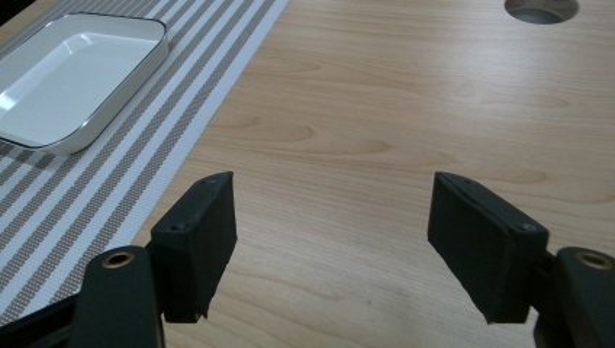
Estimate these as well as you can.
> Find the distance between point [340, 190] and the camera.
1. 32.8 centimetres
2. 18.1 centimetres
2. 18.1 centimetres
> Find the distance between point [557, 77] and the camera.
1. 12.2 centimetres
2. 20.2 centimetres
2. 20.2 centimetres
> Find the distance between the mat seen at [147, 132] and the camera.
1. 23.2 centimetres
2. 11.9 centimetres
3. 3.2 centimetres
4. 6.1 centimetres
1. 23.2 centimetres
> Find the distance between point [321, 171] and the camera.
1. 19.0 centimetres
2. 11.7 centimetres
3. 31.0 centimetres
1. 19.0 centimetres
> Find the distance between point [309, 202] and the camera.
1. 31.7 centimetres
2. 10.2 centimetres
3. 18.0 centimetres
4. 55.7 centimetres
3. 18.0 centimetres
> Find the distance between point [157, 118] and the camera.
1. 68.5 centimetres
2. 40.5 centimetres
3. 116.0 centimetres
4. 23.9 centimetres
4. 23.9 centimetres
